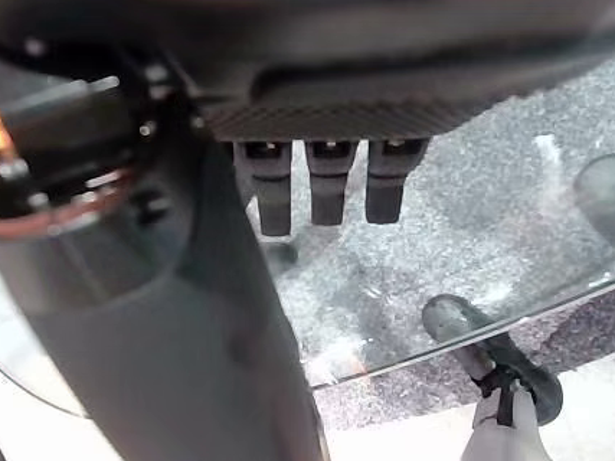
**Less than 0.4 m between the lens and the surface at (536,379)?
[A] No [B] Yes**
[A] No

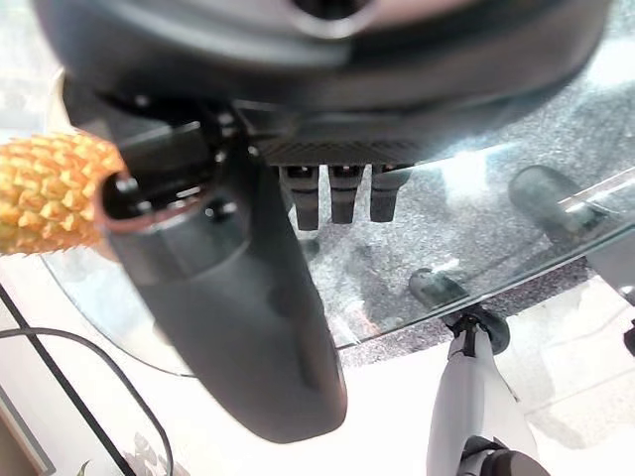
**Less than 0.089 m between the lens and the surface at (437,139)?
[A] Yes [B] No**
[A] Yes

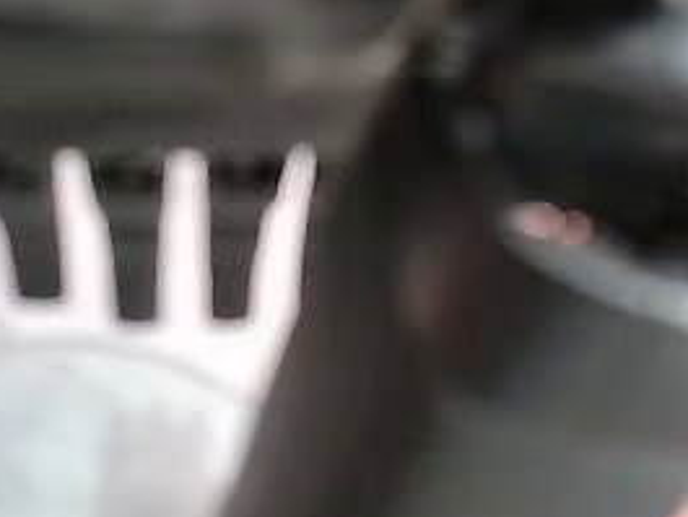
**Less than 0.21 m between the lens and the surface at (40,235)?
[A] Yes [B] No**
[A] Yes

